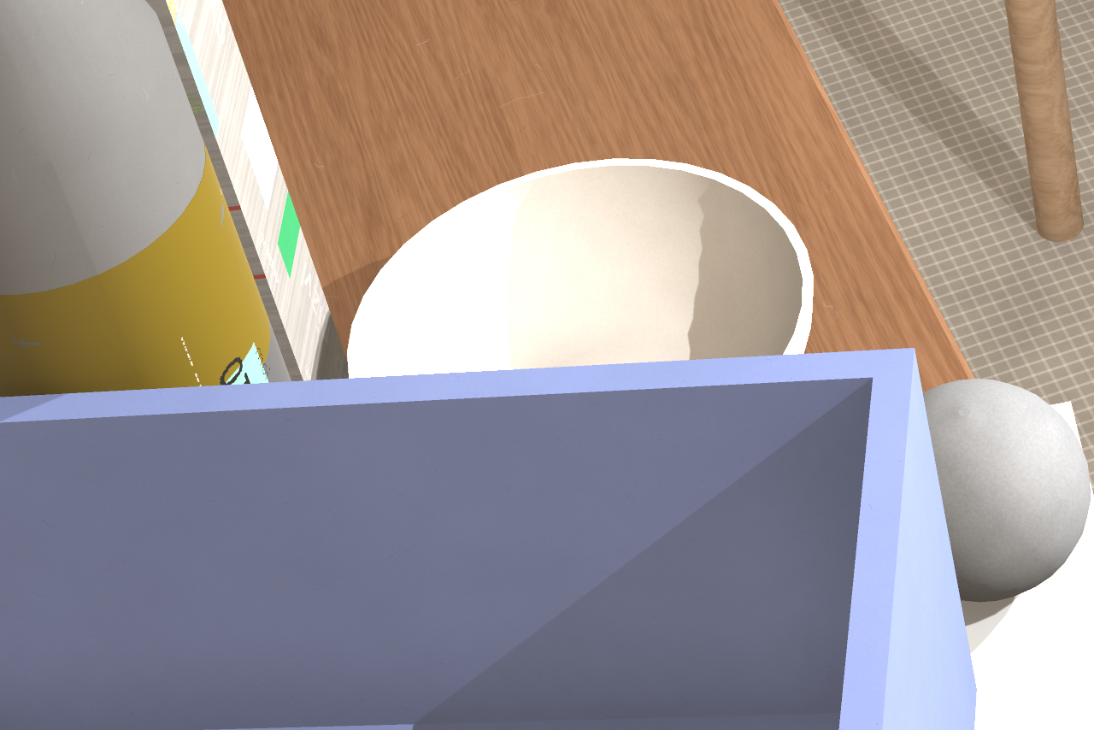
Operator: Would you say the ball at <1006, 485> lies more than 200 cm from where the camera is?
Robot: Nope.
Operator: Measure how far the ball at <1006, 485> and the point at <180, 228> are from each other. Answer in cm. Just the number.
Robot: 21.1
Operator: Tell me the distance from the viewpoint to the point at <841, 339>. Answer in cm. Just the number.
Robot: 92.3
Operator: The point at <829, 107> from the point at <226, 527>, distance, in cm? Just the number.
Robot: 28.6
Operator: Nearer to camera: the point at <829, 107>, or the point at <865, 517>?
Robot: point at <865, 517>
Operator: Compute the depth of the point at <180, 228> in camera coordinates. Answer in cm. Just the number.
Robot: 78.0
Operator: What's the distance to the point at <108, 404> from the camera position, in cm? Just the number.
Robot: 78.1
